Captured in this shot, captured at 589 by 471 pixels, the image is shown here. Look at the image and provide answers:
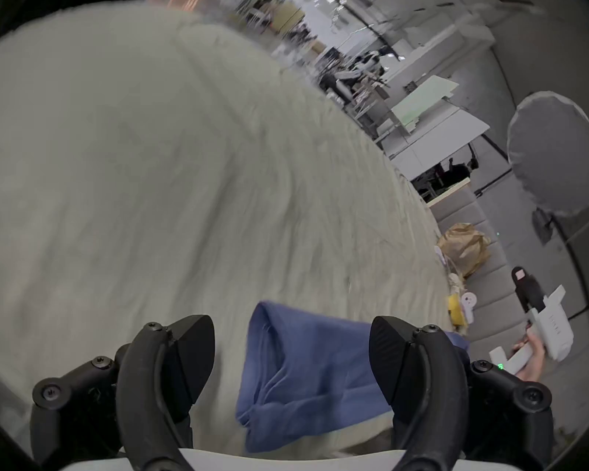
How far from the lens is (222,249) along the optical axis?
184 mm

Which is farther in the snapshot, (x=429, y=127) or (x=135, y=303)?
(x=429, y=127)

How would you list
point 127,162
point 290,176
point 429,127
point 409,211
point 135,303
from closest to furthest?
point 135,303 → point 127,162 → point 290,176 → point 409,211 → point 429,127

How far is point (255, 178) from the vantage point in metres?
0.256

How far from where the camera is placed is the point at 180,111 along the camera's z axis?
218mm

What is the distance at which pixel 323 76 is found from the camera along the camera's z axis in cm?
312.3

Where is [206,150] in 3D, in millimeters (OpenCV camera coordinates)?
(-105, -100, 221)

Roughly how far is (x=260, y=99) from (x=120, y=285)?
420 millimetres

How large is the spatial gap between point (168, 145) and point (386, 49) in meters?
4.426

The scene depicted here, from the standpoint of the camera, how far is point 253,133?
0.300 metres

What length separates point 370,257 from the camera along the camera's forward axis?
368 millimetres

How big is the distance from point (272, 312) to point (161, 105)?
0.915ft

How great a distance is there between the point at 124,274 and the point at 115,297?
1.9 centimetres

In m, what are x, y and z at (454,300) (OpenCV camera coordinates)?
(0.657, 0.279, 0.679)

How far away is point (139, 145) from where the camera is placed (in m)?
0.162

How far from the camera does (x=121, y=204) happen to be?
0.133 meters

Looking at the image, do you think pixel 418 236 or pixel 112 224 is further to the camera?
pixel 418 236

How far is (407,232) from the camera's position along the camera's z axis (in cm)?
63.0

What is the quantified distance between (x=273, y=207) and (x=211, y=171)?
86 mm

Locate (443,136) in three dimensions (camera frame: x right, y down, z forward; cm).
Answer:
(232.0, -149.7, 248.1)

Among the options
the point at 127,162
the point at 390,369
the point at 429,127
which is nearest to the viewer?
the point at 390,369

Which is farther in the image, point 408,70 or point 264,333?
point 408,70

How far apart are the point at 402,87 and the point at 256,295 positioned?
6.212 m
